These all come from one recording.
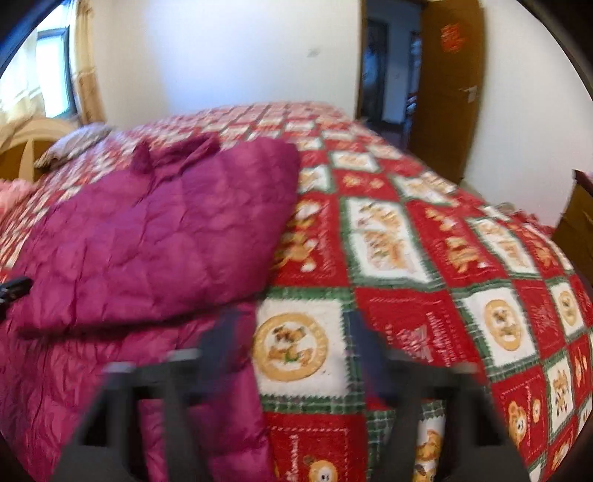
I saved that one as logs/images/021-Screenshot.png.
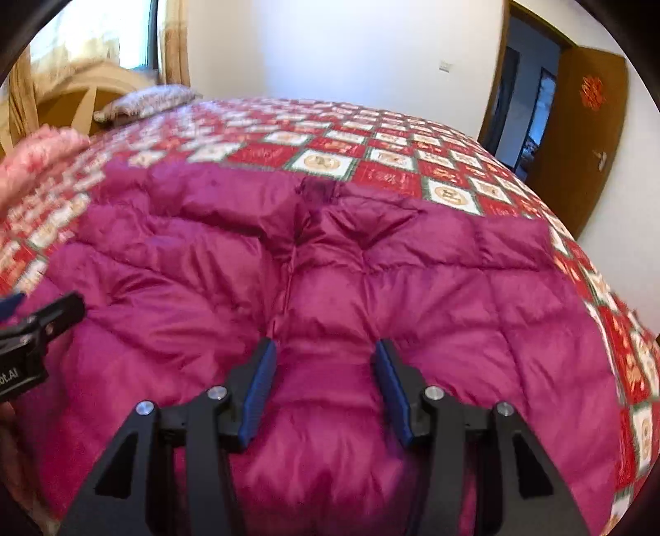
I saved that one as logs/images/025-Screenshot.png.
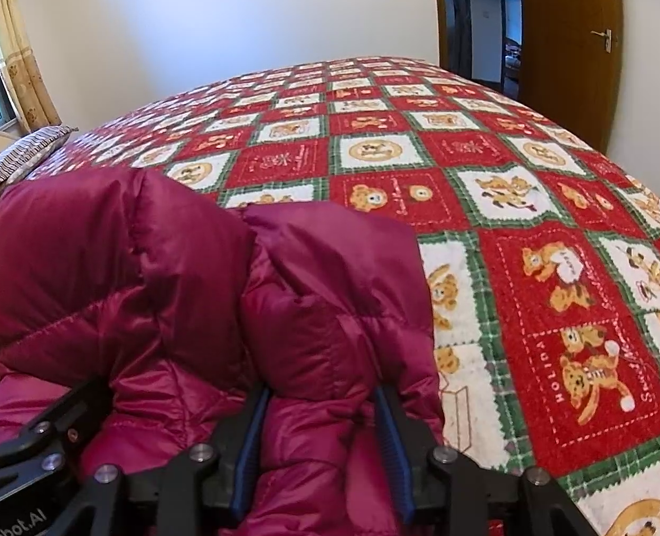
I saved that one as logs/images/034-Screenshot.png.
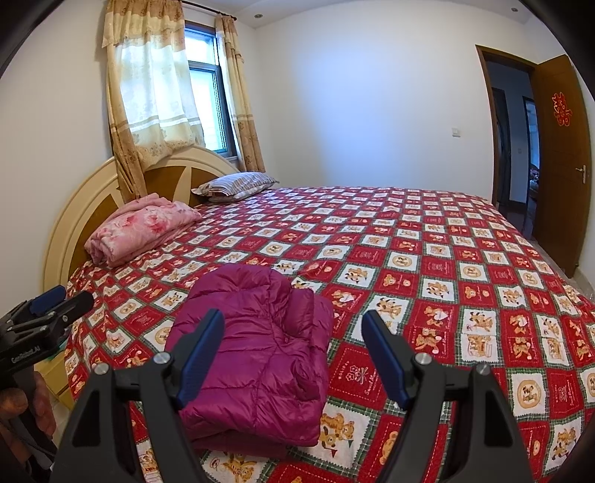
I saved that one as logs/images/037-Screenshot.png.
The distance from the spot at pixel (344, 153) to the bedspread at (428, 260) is 168.6 cm.
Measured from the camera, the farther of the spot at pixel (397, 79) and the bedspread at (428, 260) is the spot at pixel (397, 79).
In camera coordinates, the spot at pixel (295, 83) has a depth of 165.5 cm.
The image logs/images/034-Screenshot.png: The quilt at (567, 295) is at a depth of 14.6 cm.
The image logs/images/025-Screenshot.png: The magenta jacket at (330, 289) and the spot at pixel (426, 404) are 8.4 cm apart.
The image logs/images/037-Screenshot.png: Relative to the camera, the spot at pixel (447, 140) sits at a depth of 142.5 cm.
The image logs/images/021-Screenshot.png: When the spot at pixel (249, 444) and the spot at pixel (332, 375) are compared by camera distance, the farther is the spot at pixel (332, 375).
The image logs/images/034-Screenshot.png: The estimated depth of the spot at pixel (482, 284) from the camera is 16.1 cm.
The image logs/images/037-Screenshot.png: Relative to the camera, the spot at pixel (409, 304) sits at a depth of 36.2 cm.
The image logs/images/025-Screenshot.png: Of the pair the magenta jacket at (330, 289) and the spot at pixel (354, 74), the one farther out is the spot at pixel (354, 74).
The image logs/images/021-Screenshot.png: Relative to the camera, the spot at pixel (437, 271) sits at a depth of 18.7 cm.
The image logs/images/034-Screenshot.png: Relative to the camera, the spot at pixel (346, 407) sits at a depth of 10.0 cm.
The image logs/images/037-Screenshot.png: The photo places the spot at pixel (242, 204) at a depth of 114.1 cm.
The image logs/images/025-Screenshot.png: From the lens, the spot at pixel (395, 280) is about 14.3 cm away.
